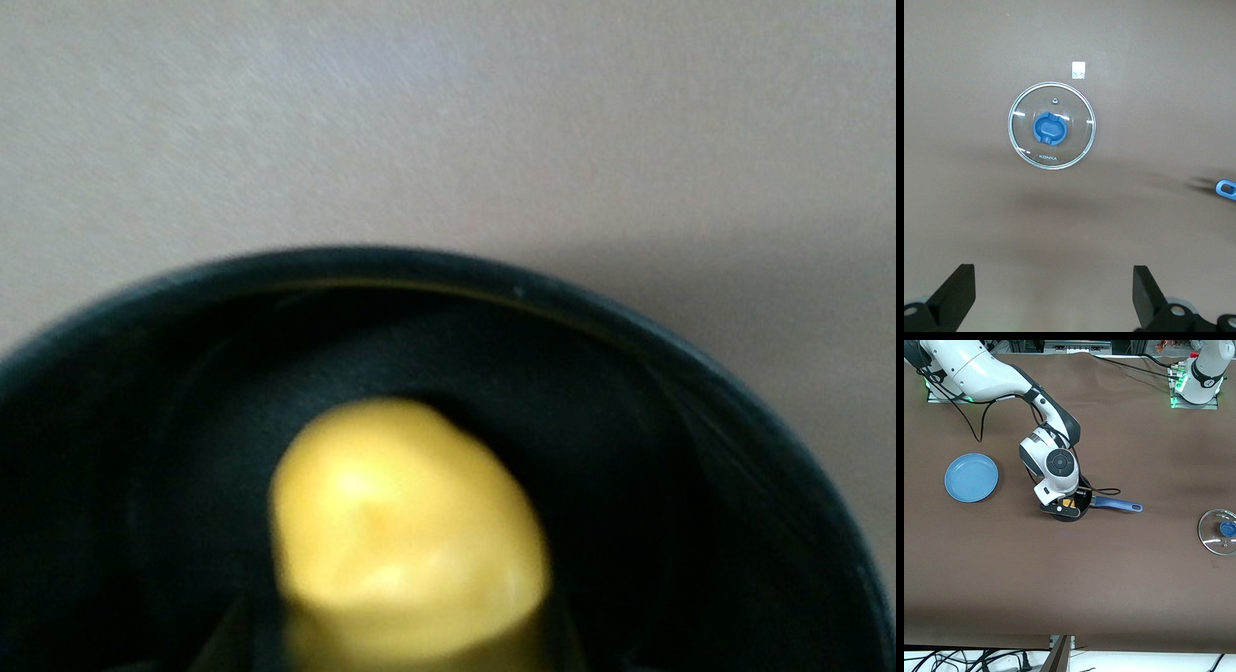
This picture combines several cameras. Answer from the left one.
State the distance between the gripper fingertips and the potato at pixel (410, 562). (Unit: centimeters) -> 3.7
